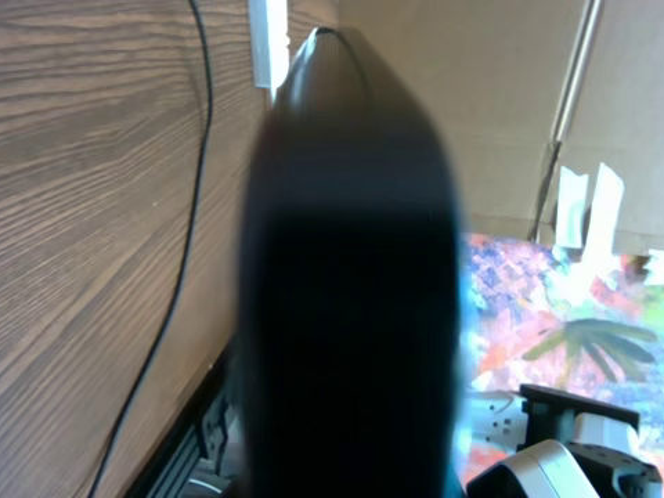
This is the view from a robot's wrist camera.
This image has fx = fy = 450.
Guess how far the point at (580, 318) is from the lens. 102.5 centimetres
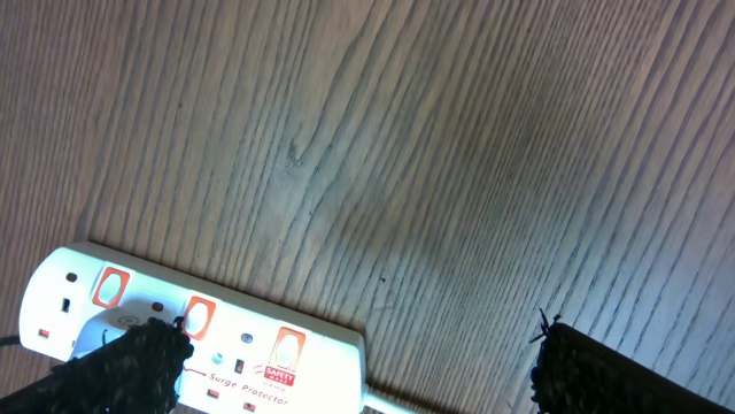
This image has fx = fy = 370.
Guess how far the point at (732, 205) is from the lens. 19.2 centimetres
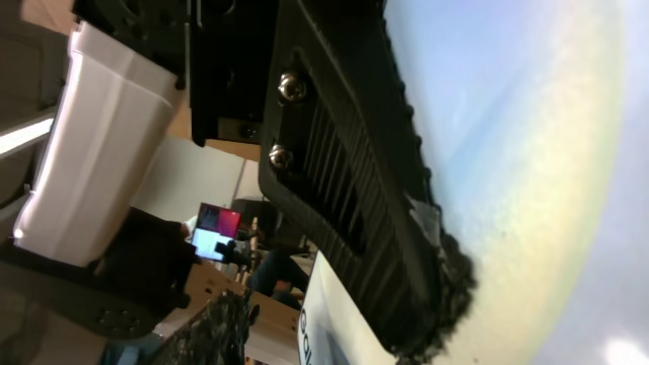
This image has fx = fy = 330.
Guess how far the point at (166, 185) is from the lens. 257.3 centimetres
